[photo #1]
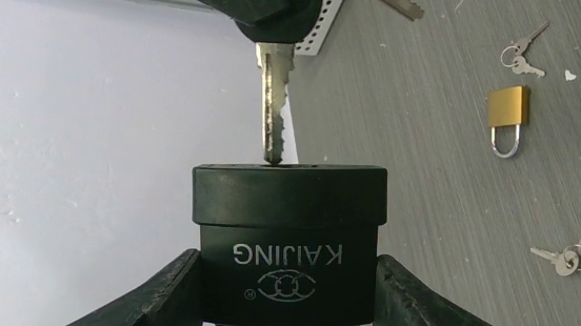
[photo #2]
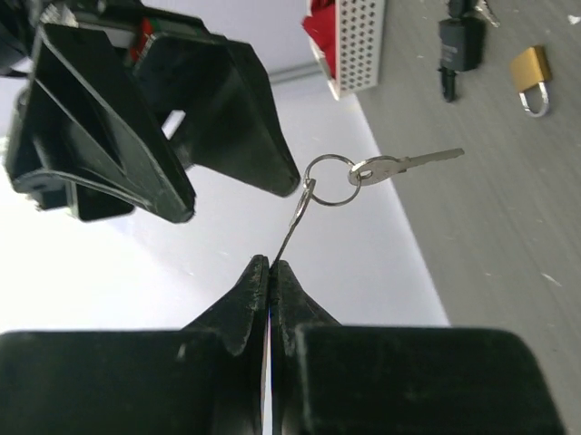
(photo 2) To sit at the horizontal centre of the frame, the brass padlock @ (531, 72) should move left.
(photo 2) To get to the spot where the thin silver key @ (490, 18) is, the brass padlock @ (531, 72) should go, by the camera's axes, 0 in to the left, 3 in up and 2 in forward.
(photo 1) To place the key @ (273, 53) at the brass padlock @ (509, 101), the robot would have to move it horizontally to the right in the image.
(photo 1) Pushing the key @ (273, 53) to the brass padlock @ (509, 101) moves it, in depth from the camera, farther
